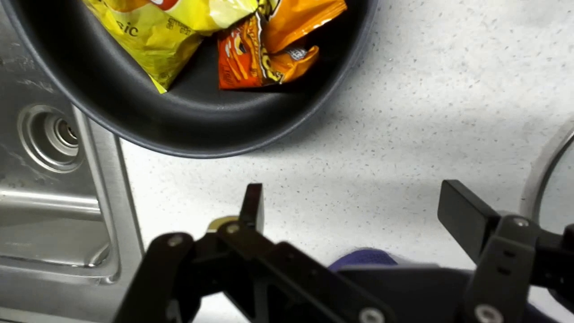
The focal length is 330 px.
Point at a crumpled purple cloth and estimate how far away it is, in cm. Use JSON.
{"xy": [364, 256], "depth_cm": 34.2}
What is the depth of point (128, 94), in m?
0.298
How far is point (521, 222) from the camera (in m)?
0.116
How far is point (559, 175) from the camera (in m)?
0.284
